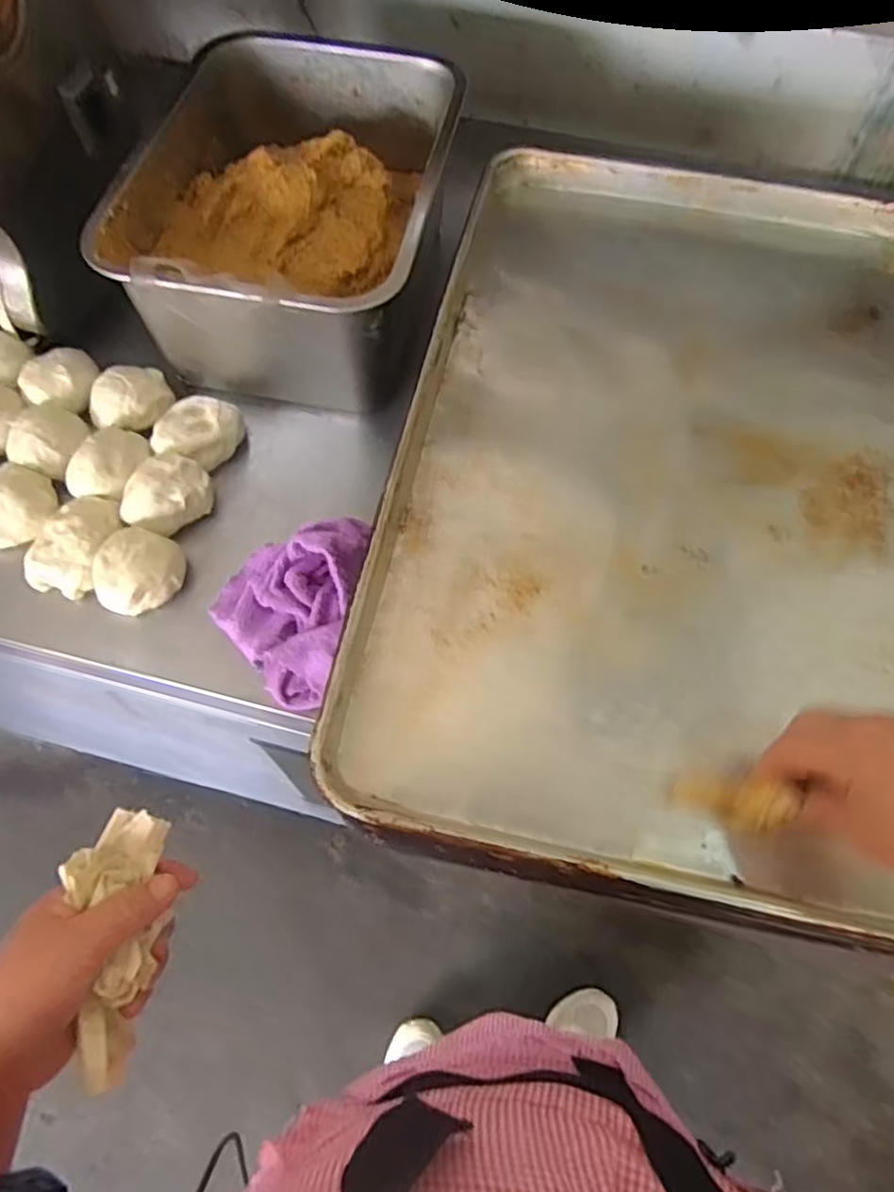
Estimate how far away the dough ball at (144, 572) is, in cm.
58.1
